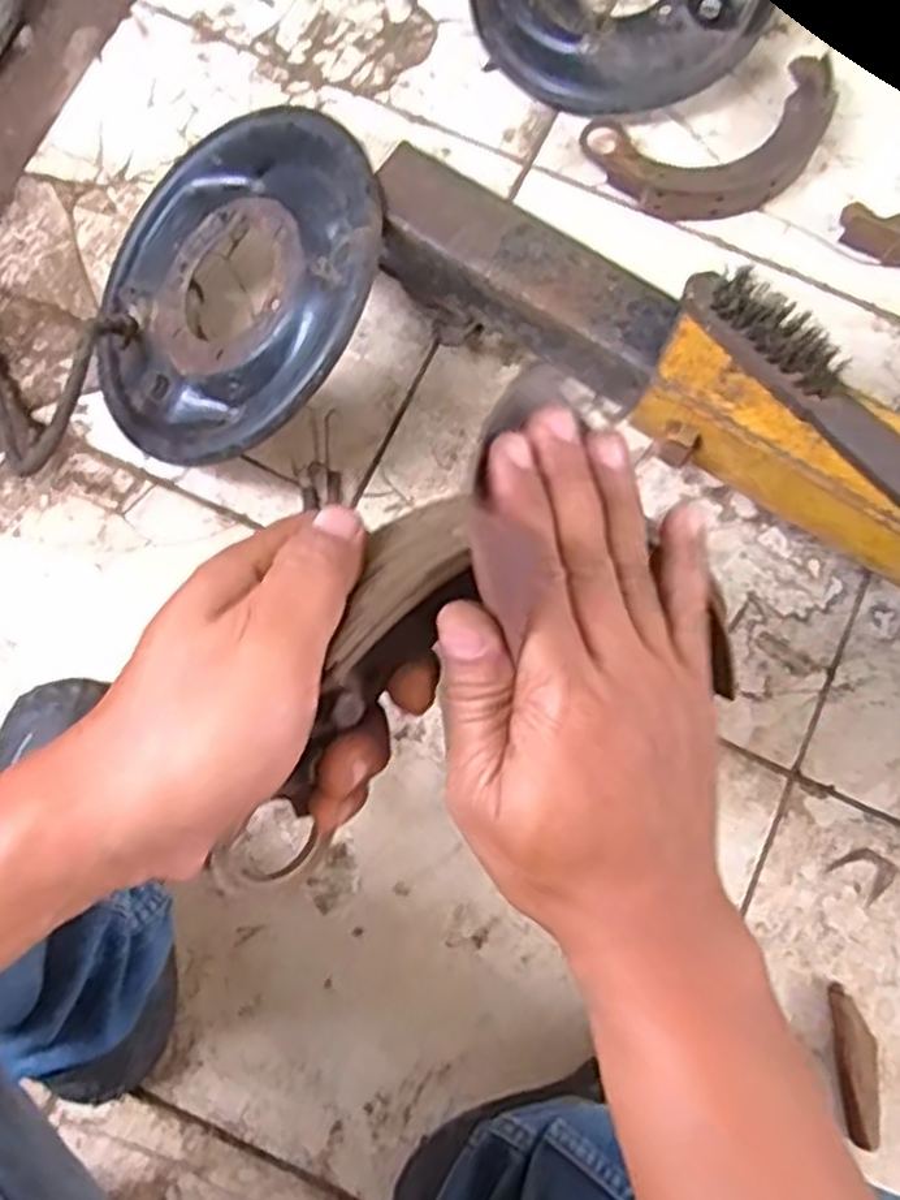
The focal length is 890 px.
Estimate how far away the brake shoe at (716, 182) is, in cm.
78.8
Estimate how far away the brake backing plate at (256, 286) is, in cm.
67.1
